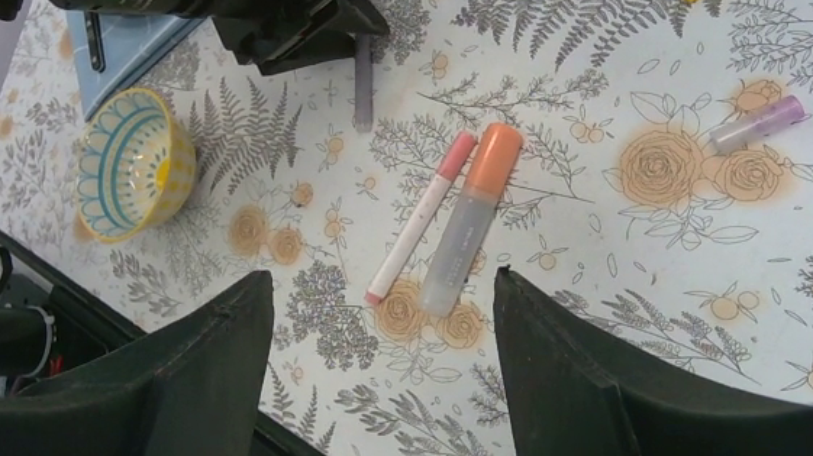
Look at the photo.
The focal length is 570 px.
[request] Scanning the picture left to right like English text, which would you reach first, the purple pen seen at 783,113 or the pink cap seen at 461,149?
[reply] The pink cap.
[request] If the purple pen seen at 783,113 were turned to face away from the pink cap seen at 461,149, which way would it face in the image, left or right?
[reply] Right.
